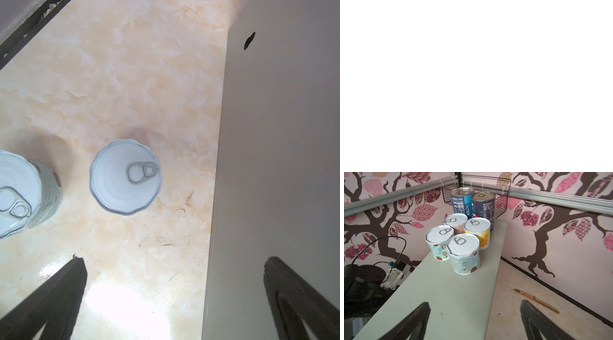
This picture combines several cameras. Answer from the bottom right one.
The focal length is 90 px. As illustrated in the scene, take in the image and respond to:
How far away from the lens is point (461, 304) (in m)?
0.184

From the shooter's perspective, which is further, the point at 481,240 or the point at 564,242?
the point at 564,242

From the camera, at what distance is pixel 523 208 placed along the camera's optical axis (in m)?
0.472

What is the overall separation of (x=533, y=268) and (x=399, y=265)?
27.42 inches

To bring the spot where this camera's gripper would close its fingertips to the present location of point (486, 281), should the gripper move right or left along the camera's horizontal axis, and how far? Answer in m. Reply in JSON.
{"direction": "right", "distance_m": 0.028}

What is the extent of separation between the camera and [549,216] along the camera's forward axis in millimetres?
417

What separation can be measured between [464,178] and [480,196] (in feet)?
1.432

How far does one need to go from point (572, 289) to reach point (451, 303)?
64.9 centimetres

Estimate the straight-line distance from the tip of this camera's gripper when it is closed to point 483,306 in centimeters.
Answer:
9.8

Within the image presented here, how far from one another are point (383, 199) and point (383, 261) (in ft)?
1.027

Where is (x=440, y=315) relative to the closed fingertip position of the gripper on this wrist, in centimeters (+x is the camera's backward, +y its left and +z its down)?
(-8.0, 6.1, 6.0)

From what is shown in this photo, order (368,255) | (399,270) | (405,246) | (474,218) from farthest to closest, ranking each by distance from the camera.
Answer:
(405,246)
(368,255)
(399,270)
(474,218)

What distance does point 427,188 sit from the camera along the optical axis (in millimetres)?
513

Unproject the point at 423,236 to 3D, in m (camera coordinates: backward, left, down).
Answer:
(-0.644, 0.347, -0.095)

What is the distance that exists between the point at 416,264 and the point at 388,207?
376 mm

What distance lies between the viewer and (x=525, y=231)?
0.528 meters

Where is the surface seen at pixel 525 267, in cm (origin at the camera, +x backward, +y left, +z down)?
(-63.6, -34.2, 9.9)

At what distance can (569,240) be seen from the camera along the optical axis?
411mm

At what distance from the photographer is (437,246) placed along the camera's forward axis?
0.229m

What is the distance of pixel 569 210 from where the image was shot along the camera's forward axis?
361 mm

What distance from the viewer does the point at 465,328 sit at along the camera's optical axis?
15.8 centimetres

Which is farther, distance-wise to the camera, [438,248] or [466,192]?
[466,192]

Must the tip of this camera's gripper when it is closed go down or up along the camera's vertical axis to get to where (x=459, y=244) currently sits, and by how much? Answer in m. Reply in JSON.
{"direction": "up", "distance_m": 0.067}

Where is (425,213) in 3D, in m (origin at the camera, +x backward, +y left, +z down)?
(-0.587, 0.306, -0.222)

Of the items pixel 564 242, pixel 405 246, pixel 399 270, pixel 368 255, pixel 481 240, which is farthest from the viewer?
pixel 405 246

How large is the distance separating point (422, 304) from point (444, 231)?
7.81 inches
